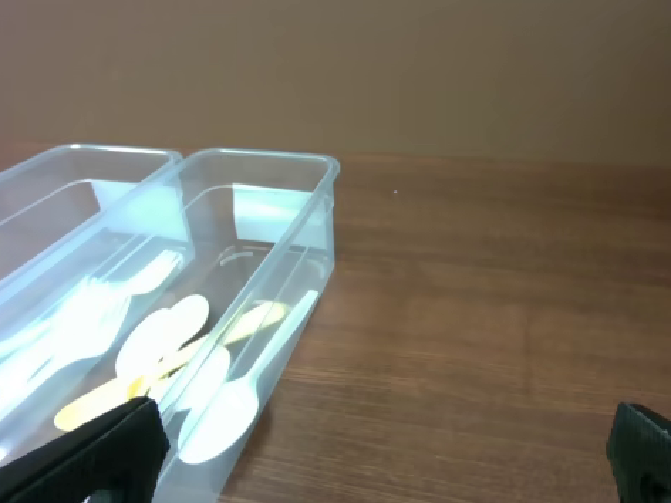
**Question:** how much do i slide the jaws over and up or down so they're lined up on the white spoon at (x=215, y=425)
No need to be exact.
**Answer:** 10cm left, then 13cm down

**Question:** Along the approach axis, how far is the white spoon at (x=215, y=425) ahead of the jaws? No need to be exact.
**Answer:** ~13cm

